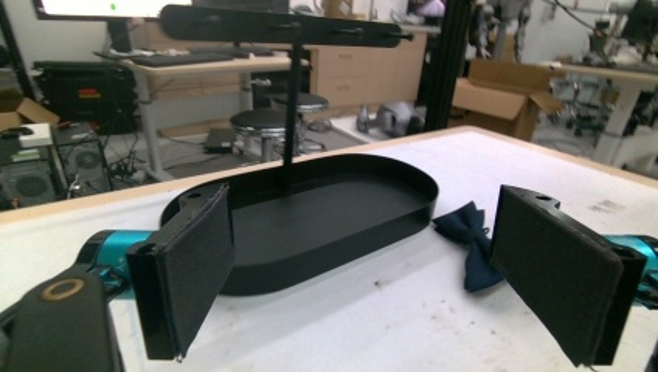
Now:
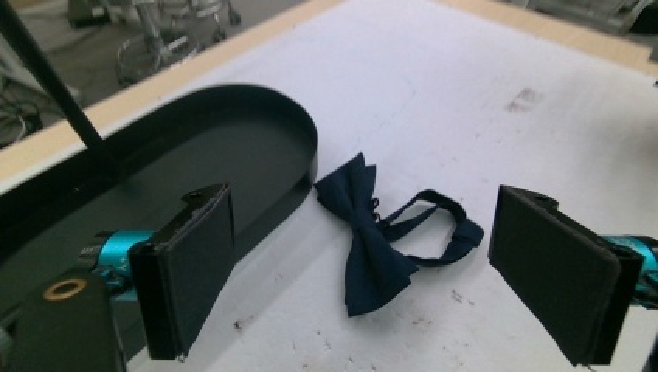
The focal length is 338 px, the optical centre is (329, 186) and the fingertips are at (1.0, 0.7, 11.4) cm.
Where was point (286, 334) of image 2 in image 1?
[416, 296]
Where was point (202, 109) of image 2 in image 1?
[347, 168]
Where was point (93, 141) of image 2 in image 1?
[287, 162]
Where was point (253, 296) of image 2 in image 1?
[388, 271]
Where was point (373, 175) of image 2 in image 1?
[483, 215]
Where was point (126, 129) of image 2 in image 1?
[307, 162]
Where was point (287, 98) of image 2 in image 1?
[414, 167]
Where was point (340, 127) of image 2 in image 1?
[449, 196]
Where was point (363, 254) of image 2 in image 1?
[481, 253]
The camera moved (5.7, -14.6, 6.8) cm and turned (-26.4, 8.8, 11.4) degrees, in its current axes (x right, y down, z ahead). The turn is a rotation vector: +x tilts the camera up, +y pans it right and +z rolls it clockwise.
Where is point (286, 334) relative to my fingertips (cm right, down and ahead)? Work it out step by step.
In image 1: (416, 296)
Lens distortion: small
Corrected for the turn = (416, 296) rotated by (26.4, -8.8, -11.4) degrees = (364, 123)
Parallax in y = 123 - 334 = -211 px
Pixels from centre = 123 - 186 = -63 px
Depth = (focal length * move down - pixels from centre * move ahead) / parallax = (338 * (-14.6) - (-63) * 6.8) / (-211) = (-4934.8 - (-428.4)) / (-211) = -4506.4 / (-211) = 21.4 cm
Right of the camera = (x - centre x) * depth / focal length = (286 - 329) * 21.4 / 338 = -2.7 cm
Down from the camera = (y - centre y) * depth / focal length = (334 - 186) * 21.4 / 338 = 9.4 cm
From the fingertips = (right, down, depth) - fingertips = (-2.7, 9.4, 21.4) - (1.0, 0.7, 11.4) = (-3.7, 8.7, 10.0) cm
If I closed now, would that point be between the fingertips? no
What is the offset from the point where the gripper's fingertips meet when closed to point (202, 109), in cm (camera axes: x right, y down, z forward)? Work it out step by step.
In image 1: (347, 168)
Lens distortion: small
Corrected for the turn = (347, 168) rotated by (26.4, -8.8, -11.4) degrees = (271, -3)
Parallax in y = -3 - 109 = -112 px
Pixels from centre = -3 - 186 = -189 px
Depth = (focal length * move down - pixels from centre * move ahead) / parallax = (338 * (-14.6) - (-189) * 6.8) / (-112) = (-4934.8 - (-1285.2)) / (-112) = -3649.6 / (-112) = 32.6 cm
Right of the camera = (x - centre x) * depth / focal length = (202 - 329) * 32.6 / 338 = -12.2 cm
Down from the camera = (y - centre y) * depth / focal length = (109 - 186) * 32.6 / 338 = -7.4 cm
From the fingertips = (right, down, depth) - fingertips = (-12.2, -7.4, 32.6) - (1.0, 0.7, 11.4) = (-13.2, -8.1, 21.2) cm
If I closed now, would that point be between the fingertips? no
